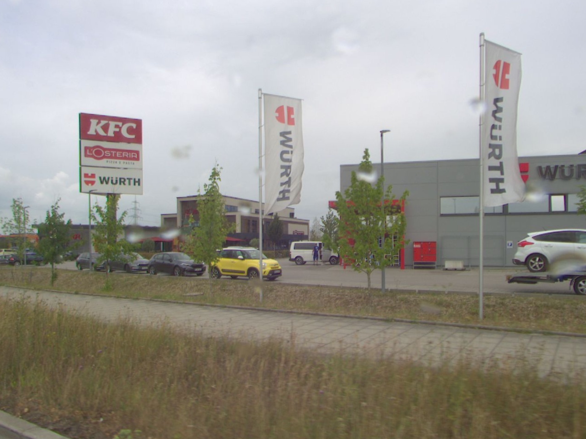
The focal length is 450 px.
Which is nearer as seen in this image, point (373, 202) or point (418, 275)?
point (373, 202)

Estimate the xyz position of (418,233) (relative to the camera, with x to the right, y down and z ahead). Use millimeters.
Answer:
(8101, 885, 29145)

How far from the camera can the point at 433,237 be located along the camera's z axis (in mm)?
28890

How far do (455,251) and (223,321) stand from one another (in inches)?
909

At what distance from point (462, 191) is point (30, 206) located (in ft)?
98.5

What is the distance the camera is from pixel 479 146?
37.3ft

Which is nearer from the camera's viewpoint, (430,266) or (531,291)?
(531,291)

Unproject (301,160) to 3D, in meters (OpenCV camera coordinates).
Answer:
(0.27, -1.88, 15.28)

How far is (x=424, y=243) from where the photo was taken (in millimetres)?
28391

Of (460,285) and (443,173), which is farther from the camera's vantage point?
(443,173)

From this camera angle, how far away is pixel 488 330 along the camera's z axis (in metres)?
7.02

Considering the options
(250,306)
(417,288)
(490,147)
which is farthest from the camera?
(417,288)

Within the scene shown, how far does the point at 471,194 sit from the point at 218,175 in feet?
58.2

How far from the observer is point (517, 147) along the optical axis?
1192 cm

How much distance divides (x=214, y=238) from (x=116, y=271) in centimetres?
1958

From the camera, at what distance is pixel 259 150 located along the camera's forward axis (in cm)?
1502

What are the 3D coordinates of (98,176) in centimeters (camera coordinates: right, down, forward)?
(-2690, -577, 6276)

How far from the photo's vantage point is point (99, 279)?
30010mm

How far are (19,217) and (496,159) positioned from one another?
32.1 m

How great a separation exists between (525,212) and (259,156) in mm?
20012

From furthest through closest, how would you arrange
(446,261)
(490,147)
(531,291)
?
1. (446,261)
2. (531,291)
3. (490,147)

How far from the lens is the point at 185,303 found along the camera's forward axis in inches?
437

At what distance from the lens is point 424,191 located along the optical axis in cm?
2917
